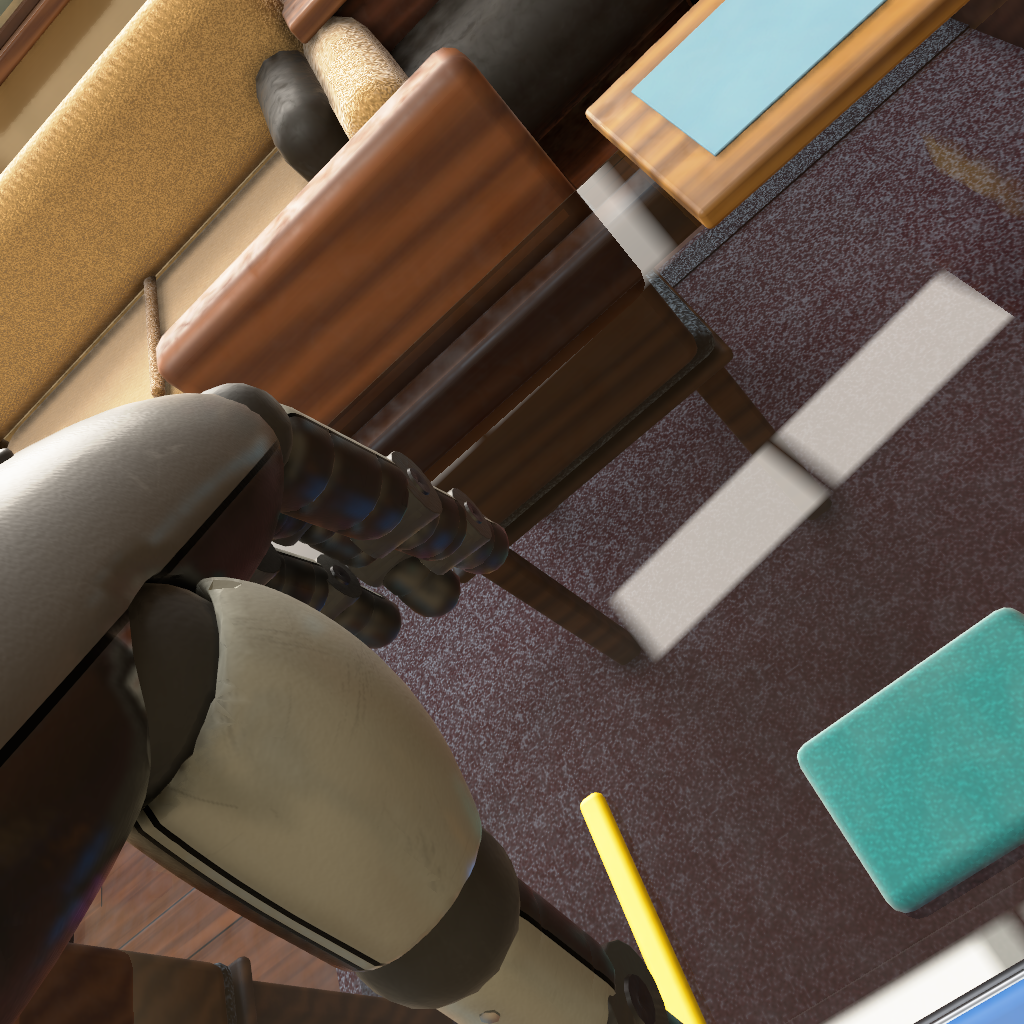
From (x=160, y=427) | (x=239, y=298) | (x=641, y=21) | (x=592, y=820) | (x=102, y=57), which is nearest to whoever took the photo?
(x=160, y=427)

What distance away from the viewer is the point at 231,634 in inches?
2.97

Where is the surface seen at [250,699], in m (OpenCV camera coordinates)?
(-0.021, 0.015, 0.074)

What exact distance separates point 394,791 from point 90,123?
2340 mm

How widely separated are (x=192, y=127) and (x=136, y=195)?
21.2cm

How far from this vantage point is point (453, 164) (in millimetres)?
797

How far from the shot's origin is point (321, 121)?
181.9cm

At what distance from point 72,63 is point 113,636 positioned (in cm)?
359.2

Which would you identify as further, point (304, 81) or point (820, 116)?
point (304, 81)

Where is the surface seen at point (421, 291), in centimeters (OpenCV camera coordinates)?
(-8.6, -21.0, 86.6)

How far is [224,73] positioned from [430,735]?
90.26 inches

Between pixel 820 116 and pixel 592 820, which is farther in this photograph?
pixel 820 116

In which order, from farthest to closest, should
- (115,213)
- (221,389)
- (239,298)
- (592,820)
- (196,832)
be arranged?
1. (115,213)
2. (239,298)
3. (592,820)
4. (221,389)
5. (196,832)

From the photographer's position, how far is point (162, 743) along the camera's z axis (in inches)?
2.82

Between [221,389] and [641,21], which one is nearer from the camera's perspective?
[221,389]

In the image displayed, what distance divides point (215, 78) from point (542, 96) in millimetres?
749

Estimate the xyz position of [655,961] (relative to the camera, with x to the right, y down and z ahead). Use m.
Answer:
(0.073, 0.228, 0.462)

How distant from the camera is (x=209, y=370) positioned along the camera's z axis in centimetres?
84.9

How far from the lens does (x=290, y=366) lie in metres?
0.87

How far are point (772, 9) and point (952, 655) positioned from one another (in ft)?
1.86

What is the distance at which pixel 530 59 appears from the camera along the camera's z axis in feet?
6.11

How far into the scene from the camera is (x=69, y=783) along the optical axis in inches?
2.37

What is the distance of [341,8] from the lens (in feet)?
6.54
